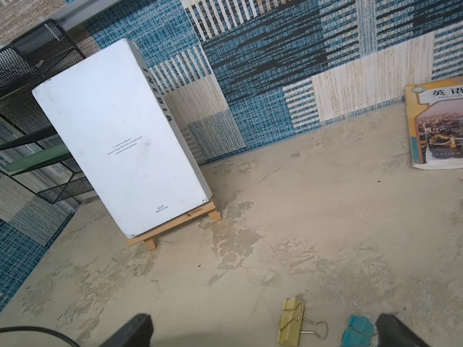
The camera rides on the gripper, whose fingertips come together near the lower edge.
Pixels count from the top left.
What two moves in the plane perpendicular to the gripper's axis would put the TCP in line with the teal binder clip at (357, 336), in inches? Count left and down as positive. (-4.1, 6.5)
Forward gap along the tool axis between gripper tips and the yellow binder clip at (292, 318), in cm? 14.1
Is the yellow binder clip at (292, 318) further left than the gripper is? No.
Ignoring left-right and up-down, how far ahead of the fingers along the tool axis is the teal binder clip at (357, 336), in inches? 4.4
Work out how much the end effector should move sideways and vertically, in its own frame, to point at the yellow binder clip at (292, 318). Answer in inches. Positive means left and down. (-1.4, 7.0)
